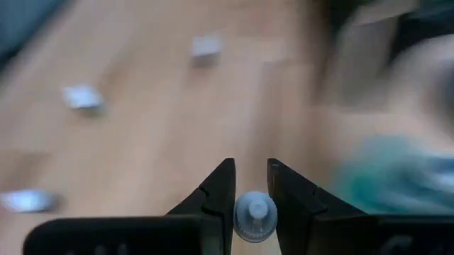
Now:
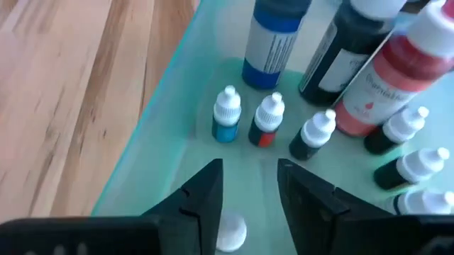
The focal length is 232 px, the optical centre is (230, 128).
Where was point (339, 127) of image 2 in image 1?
out of view
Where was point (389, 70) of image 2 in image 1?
out of view
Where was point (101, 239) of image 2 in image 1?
on the gripper
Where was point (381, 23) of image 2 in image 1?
out of view
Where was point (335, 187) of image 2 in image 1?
on the gripper
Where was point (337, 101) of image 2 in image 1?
out of view
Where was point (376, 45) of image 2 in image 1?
out of view
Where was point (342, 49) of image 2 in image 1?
out of view
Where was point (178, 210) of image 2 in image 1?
on the gripper
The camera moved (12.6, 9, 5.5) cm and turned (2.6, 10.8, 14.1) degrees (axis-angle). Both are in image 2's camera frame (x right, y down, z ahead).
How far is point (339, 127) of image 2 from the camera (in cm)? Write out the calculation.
Match in image 1: out of view, so can't triangulate
Depth by eye ≈ 18.3 cm
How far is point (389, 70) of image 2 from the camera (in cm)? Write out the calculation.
Match in image 1: out of view, so can't triangulate
Depth by eye ≈ 13.1 cm
